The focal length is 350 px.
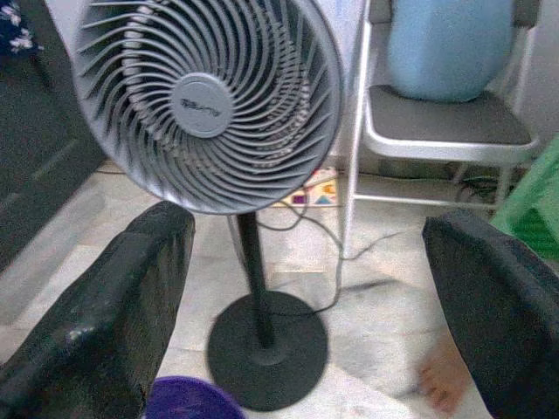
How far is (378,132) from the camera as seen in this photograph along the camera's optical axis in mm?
814

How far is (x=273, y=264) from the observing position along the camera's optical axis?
100.4 cm

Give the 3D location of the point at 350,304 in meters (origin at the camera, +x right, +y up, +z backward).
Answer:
(0.180, -0.244, -0.899)

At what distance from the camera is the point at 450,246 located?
0.089 meters

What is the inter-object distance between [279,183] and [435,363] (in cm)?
65.8

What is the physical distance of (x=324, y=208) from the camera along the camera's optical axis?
3.784ft

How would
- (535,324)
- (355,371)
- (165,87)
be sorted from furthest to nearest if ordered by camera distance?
(355,371) → (165,87) → (535,324)

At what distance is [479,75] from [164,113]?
831mm

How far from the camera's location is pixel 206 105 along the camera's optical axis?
12.77 inches

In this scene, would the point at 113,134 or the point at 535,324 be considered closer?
the point at 535,324

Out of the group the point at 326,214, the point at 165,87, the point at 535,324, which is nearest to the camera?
the point at 535,324

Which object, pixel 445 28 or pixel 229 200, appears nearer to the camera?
pixel 229 200

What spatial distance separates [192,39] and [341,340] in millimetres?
733

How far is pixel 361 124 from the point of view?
915mm

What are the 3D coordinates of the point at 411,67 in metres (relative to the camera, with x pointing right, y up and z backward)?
(0.330, 0.348, -0.883)

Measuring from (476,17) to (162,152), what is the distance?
0.817m

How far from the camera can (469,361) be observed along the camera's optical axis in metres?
0.082

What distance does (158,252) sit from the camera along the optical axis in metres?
0.072

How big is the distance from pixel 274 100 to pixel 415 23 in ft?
2.290

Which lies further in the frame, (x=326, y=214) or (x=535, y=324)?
(x=326, y=214)

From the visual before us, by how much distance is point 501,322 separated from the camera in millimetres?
68

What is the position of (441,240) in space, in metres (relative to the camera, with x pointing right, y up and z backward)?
(0.042, -0.009, -0.093)

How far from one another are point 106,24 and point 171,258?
0.306 meters
